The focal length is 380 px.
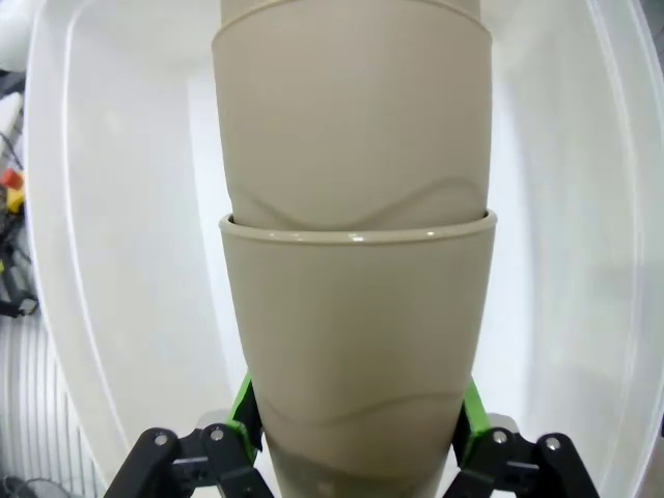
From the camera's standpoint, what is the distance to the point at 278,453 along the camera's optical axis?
10.2 centimetres

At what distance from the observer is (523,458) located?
3.23 inches

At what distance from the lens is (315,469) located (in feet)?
0.308

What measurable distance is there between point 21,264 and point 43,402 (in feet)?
0.934

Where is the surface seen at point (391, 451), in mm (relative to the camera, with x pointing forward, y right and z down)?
(89, 14, 50)

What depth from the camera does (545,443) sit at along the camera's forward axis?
0.269ft

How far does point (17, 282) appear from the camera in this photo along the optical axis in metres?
0.533

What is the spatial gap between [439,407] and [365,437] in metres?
0.021

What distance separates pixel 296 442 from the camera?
0.305 feet

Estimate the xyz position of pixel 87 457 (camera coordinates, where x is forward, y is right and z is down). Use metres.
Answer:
(0.450, -0.405, 0.321)

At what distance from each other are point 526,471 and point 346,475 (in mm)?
49

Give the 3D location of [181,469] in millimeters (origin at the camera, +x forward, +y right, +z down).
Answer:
(82, -41, 55)

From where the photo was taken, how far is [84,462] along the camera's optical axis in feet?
1.466

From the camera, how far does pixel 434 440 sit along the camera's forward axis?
0.309 feet

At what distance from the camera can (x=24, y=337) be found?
0.515m

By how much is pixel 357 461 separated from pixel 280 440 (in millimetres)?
23
